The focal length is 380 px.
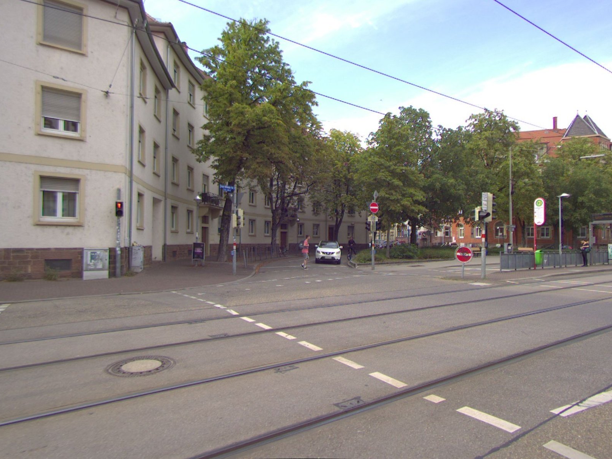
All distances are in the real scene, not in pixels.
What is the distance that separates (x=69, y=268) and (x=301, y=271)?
31.8 ft

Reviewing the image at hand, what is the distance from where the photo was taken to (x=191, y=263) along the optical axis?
67.0 feet

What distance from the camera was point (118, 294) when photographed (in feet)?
36.5

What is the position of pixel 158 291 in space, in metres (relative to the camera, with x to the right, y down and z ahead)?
(-4.51, 1.84, 11.54)

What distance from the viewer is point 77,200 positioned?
13.7 metres

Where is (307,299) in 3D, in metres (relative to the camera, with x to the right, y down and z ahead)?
(0.03, 1.65, 9.19)

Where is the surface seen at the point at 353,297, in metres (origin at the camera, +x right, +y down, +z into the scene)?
(1.22, 1.69, 9.72)

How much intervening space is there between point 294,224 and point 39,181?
34.3 m

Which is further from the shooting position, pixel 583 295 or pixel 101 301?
pixel 583 295

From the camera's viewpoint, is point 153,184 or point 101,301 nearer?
point 101,301

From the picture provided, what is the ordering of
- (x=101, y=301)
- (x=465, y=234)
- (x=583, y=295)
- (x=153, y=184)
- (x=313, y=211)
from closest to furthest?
(x=101, y=301) < (x=583, y=295) < (x=153, y=184) < (x=313, y=211) < (x=465, y=234)

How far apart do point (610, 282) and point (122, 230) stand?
18.2 metres

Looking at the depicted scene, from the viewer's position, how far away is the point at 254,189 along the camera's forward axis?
35464 mm

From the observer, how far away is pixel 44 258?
13.2m

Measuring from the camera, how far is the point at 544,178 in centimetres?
4375

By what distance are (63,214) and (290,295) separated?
9588 mm

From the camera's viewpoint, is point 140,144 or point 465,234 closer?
point 140,144

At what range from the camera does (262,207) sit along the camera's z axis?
41.3 metres

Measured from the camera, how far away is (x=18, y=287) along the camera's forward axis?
11.4 m

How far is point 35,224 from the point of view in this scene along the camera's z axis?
12993mm

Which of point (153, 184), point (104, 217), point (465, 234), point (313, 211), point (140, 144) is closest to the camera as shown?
point (104, 217)

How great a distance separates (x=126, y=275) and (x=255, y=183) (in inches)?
836

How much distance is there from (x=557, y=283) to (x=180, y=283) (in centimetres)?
1321
